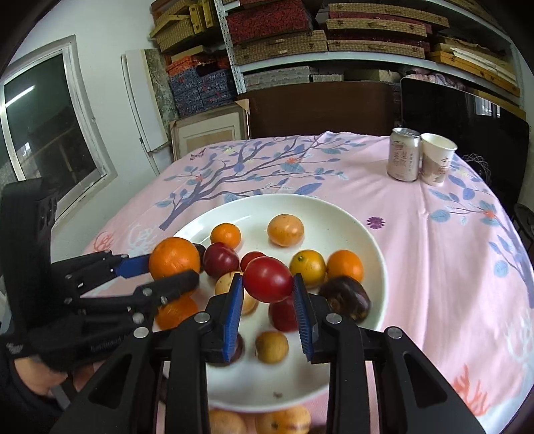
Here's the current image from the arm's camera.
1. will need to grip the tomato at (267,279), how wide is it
Looks like 0.029 meters.
